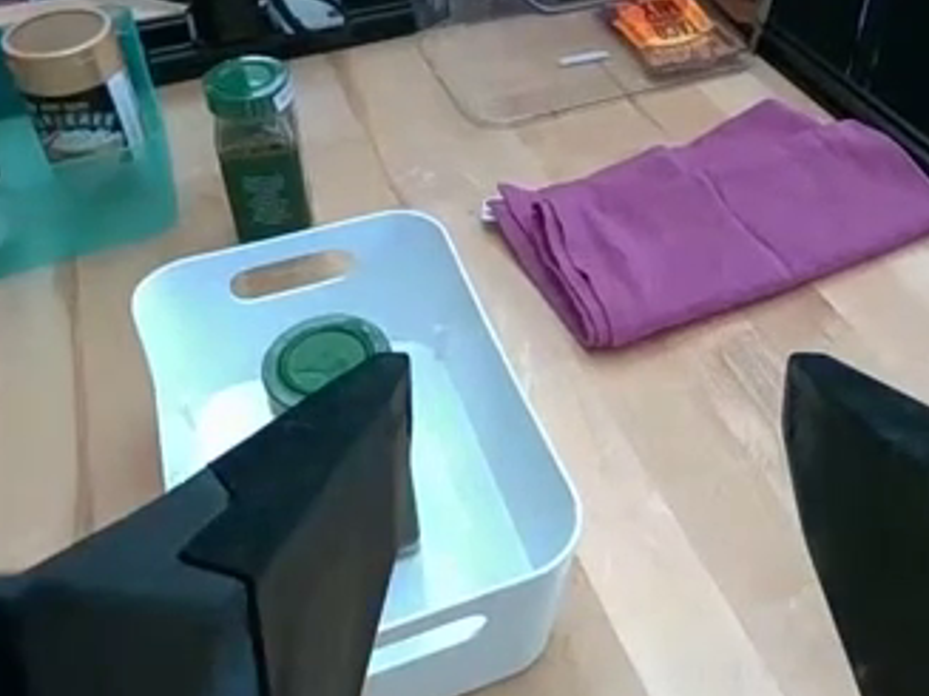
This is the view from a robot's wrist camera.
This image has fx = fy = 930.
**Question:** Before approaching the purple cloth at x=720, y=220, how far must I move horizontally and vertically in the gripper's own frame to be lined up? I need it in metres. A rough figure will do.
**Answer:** It's 0.11 meters to the right and 0.12 meters down.

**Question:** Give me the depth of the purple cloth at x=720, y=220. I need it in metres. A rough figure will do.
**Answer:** The camera is 0.52 meters from the purple cloth.

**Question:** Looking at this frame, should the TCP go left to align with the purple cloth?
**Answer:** No.

